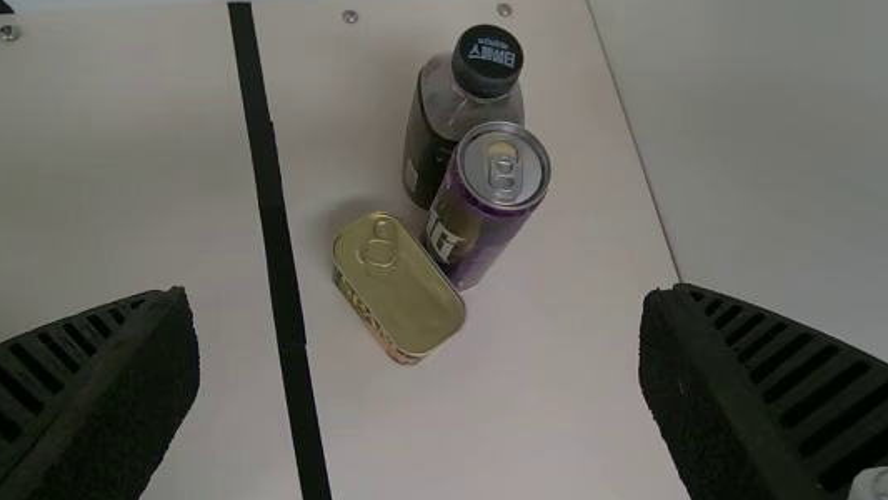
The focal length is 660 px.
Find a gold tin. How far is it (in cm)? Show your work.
Position in the image: (397, 290)
Opposite edges: (348, 225), (439, 344)
Size in pixels = √((439 - 348)² + (344 - 225)²) = 150 px
Actual size ≈ 10.1 cm
Depth = focal length · actual size / size in pixels = 660 · 10.1 / 150 = 44.4 cm
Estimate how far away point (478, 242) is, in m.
0.40
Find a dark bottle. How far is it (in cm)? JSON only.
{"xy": [440, 122], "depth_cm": 39.9}
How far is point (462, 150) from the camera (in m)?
0.36
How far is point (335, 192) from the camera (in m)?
0.50
